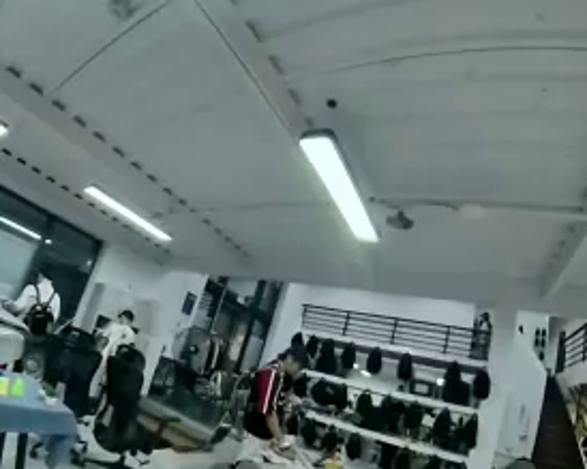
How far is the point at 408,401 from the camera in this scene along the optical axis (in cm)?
263.6

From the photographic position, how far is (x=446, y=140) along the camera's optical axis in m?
2.027

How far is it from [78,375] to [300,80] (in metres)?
2.652

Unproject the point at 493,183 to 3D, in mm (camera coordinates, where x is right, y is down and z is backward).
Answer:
(1414, -400, -2206)

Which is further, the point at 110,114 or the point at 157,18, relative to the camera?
the point at 110,114

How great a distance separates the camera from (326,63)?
176.5 centimetres

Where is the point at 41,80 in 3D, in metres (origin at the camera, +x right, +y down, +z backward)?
(-1.961, -1.365, -2.130)

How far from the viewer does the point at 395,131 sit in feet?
6.857

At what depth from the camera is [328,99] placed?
2.006 m

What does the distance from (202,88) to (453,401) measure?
3168 mm

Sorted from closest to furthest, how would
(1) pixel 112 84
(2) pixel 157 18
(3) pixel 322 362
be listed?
(2) pixel 157 18, (1) pixel 112 84, (3) pixel 322 362

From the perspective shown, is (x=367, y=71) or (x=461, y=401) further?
(x=461, y=401)

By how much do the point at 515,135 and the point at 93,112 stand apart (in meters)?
3.083

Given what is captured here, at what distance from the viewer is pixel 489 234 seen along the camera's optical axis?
8.914 feet

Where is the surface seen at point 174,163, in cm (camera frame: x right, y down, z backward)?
(-111.2, -70.4, -299.4)

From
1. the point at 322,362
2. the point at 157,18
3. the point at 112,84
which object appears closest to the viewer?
the point at 157,18

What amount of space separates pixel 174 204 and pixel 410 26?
2987 mm

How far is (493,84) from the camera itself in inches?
62.36

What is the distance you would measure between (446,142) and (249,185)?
1719 millimetres

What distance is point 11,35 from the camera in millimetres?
1704

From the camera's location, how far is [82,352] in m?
2.059

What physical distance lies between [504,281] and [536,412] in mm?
2385

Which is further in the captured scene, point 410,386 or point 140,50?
point 410,386
